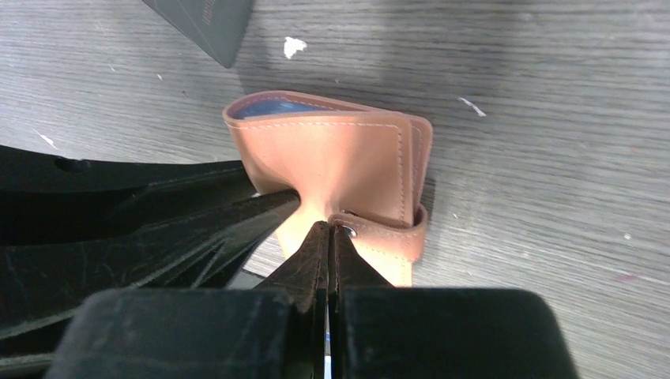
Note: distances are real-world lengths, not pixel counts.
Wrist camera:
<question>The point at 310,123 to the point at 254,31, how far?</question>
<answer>Around 4.1 cm.</answer>
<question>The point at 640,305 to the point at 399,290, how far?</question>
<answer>Around 15.4 cm.</answer>
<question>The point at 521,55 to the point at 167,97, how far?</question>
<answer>Around 16.0 cm.</answer>
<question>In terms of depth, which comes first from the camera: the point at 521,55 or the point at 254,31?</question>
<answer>The point at 521,55.</answer>
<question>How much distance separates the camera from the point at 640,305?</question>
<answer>Around 13.3 cm.</answer>
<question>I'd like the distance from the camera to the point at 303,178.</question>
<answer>Around 14.1 cm.</answer>
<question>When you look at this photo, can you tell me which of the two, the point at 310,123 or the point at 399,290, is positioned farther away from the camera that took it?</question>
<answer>The point at 310,123.</answer>
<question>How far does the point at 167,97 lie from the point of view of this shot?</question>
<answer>Around 17.4 cm.</answer>
